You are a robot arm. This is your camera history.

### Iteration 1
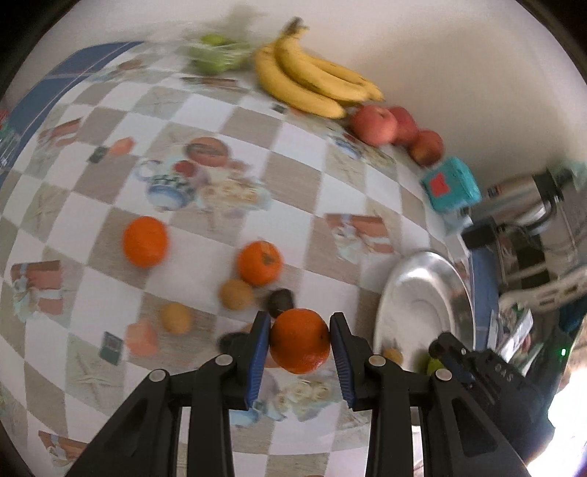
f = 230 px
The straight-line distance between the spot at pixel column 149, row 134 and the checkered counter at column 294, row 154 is 17.3 centimeters.

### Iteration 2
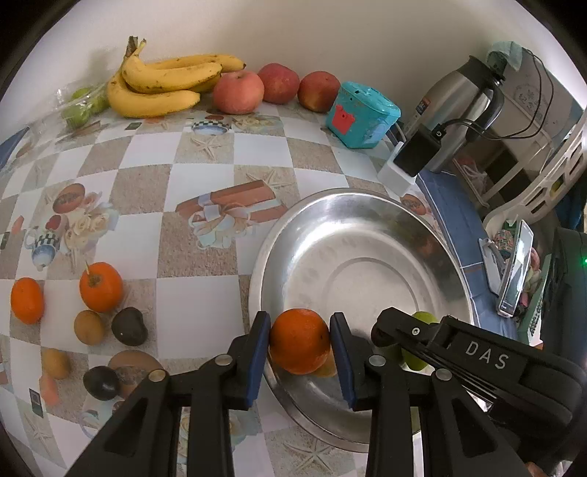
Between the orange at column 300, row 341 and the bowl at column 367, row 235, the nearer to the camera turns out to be the orange.

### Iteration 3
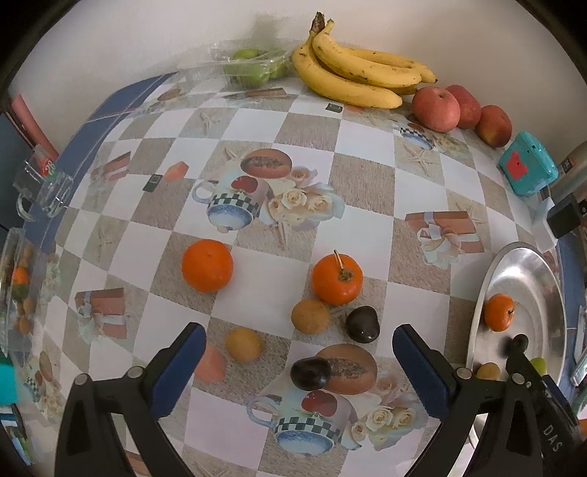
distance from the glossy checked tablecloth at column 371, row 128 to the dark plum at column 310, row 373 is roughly 26.1 centimeters
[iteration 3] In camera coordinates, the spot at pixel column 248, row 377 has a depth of 14.8 centimeters.
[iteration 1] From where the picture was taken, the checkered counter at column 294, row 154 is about 24.6 centimeters away.
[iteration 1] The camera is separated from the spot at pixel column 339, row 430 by 17.7 centimeters.
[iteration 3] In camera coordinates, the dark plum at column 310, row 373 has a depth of 13.1 centimeters.
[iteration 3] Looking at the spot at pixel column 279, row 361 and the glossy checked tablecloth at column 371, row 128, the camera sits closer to the spot at pixel column 279, row 361.
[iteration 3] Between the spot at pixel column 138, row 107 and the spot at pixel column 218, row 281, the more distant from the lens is the spot at pixel column 138, row 107.
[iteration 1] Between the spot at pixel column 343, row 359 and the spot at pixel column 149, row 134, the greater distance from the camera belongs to the spot at pixel column 149, row 134.
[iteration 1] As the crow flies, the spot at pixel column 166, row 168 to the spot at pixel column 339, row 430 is 31.6 centimeters.
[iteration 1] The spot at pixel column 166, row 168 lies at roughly 18.5 centimeters from the camera.
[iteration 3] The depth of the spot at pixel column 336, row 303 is 15.1 centimeters.
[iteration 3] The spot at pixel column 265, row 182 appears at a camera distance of 20.4 centimeters.
